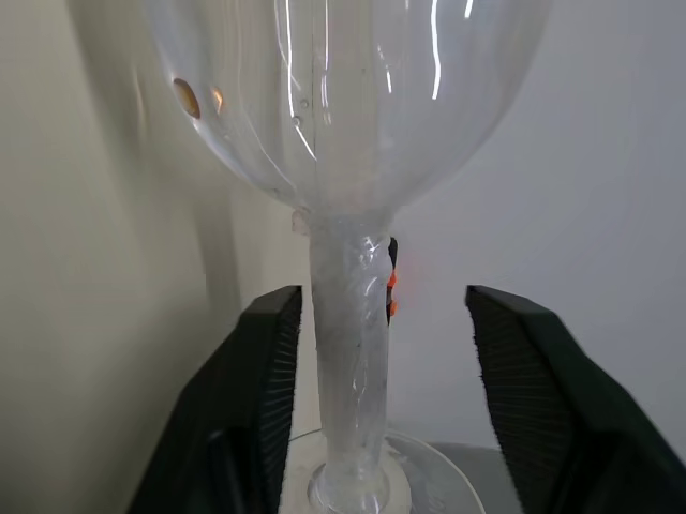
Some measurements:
Question: Report the point-to-point distance between the stem at (345, 321) and point (347, 237). Give it in cm. Reply in plain English.
Answer: A straight line from the stem at (345, 321) to point (347, 237) would be 1.9 centimetres long.

Question: Report the point-to-point distance between point (331, 296) and point (330, 331). Give it in cm. Reply in plain English.
Answer: A straight line from point (331, 296) to point (330, 331) would be 0.9 centimetres long.

Question: Report the point-to-point distance between point (342, 270) and point (272, 353). Give it in cm. Reply in plain English.
Answer: A straight line from point (342, 270) to point (272, 353) would be 2.8 centimetres long.

Question: Report the point-to-point distance between point (371, 498) and point (355, 315). Give it in cm. Reply in plain English.
Answer: A straight line from point (371, 498) to point (355, 315) would be 7.1 centimetres long.

Question: depth of point (355, 315)
Give it in cm. Reply in plain English.
Answer: From the viewpoint of this photo, point (355, 315) is 9.2 centimetres away.

Question: The stem at (345, 321) — depth? Give it in cm. Reply in plain English.
Answer: In camera coordinates, the stem at (345, 321) has a depth of 9.3 centimetres.

Question: Is point (342, 270) further away from the camera than point (272, 353)?
Answer: yes

Question: depth of point (347, 237)
Give it in cm. Reply in plain English.
Answer: The z-distance from the camera to point (347, 237) is 8.9 centimetres.

